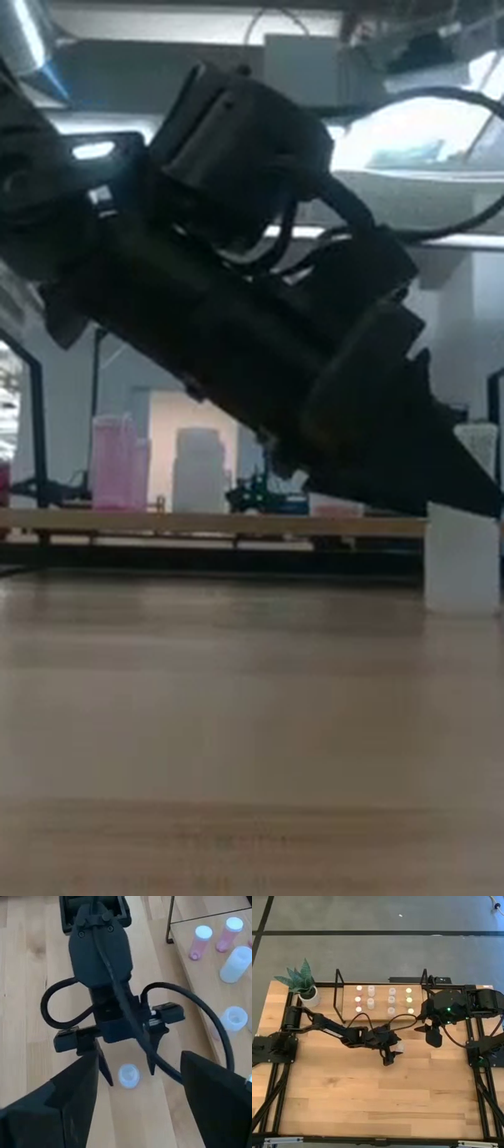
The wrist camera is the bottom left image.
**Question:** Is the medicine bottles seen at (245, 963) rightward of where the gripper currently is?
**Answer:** yes

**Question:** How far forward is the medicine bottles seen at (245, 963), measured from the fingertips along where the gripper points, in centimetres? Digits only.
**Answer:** 25.9

